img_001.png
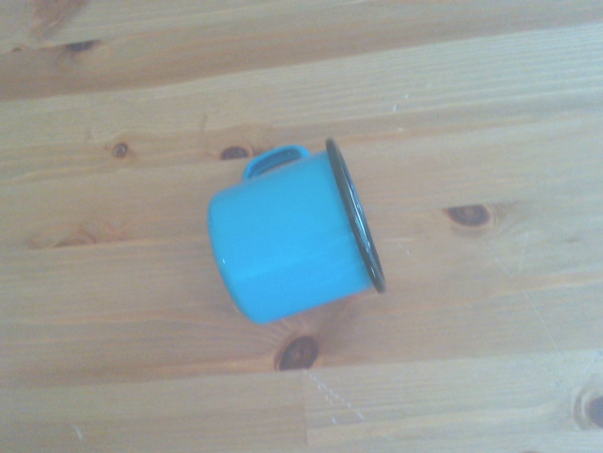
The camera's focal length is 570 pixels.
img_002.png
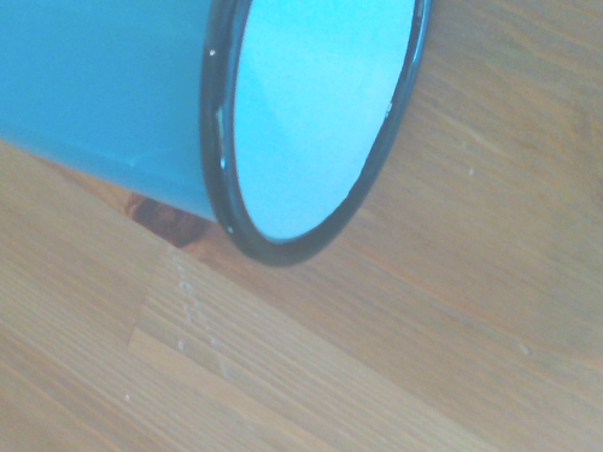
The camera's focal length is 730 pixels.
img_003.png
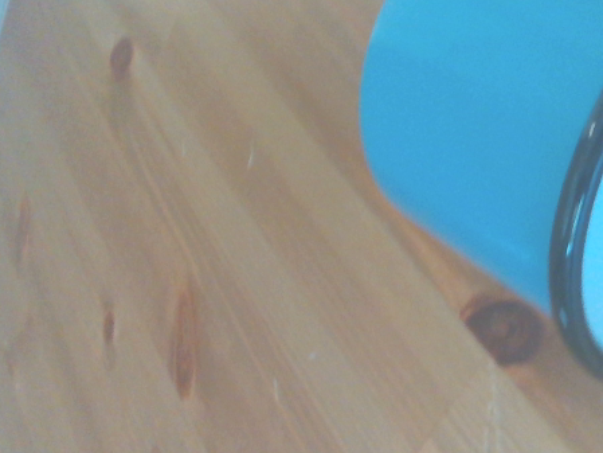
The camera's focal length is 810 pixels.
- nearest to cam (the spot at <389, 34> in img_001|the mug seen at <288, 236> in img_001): mug seen at <288, 236> in img_001
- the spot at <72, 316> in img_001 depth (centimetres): 38.6
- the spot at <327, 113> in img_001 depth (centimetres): 37.7
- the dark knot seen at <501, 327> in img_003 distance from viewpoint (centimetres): 24.9
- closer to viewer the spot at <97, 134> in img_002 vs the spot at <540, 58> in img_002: spot at <97, 134> in img_002
